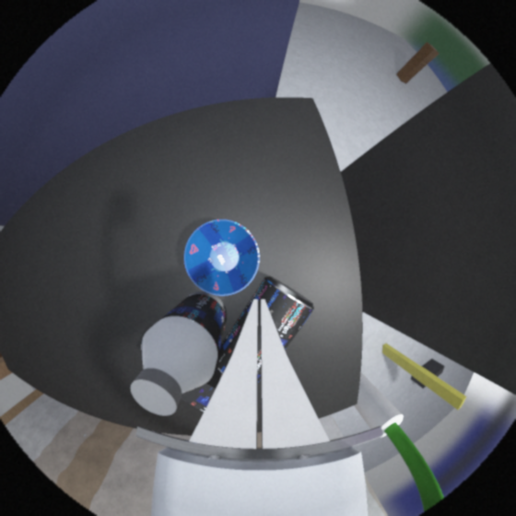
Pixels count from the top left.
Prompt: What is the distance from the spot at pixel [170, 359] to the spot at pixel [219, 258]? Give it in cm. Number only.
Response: 14.4

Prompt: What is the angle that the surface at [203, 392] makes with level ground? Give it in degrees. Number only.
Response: 0

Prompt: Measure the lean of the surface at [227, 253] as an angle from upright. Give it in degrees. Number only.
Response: 90

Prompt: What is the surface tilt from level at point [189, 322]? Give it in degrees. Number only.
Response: 90

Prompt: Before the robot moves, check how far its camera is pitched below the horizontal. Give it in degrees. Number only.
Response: 85

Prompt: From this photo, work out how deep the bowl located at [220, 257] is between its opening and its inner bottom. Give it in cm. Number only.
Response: 3.1

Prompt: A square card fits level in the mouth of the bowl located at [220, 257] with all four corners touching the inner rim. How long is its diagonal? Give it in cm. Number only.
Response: 7.9

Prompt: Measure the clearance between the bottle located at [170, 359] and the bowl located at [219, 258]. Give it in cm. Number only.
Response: 0.9

